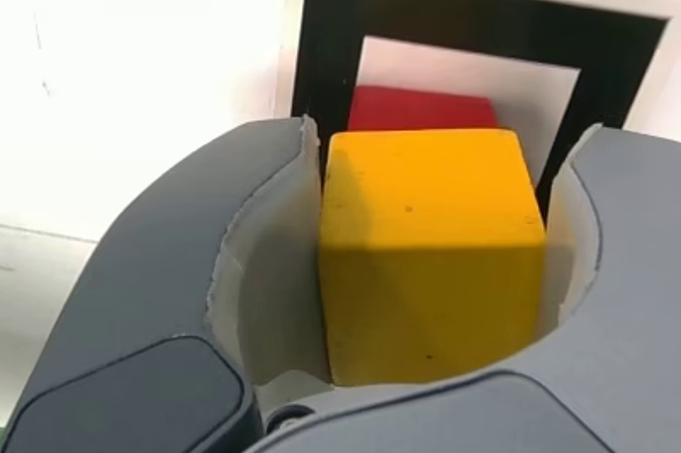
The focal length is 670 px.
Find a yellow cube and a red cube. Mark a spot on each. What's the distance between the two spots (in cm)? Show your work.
Yellow cube: at (432, 251), depth ~ 11.7 cm
Red cube: at (422, 107), depth ~ 18.7 cm
Difference across the image ~ 3.5 cm
Depth difference = 18.7 - 11.7 = 7.0 cm
Total distance = sqrt(difference across the image**2 + depth difference**2) = sqrt(3.5**2 + 7.0**2) = 7.8 cm
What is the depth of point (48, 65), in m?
0.202
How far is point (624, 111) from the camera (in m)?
0.191
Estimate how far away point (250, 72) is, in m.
0.196
